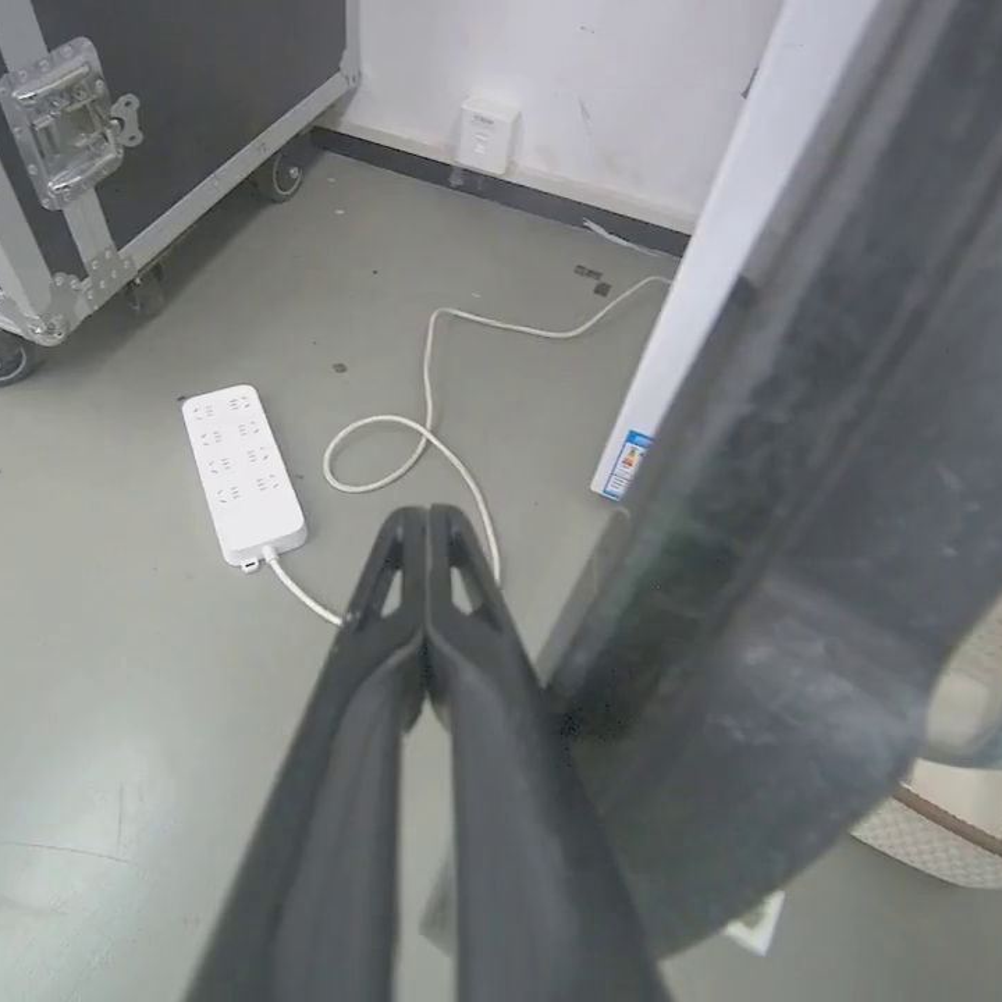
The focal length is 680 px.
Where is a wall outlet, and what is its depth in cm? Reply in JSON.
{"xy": [490, 120], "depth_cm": 106.4}
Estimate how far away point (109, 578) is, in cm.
73.3
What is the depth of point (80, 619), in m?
0.702
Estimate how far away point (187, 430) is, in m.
0.862
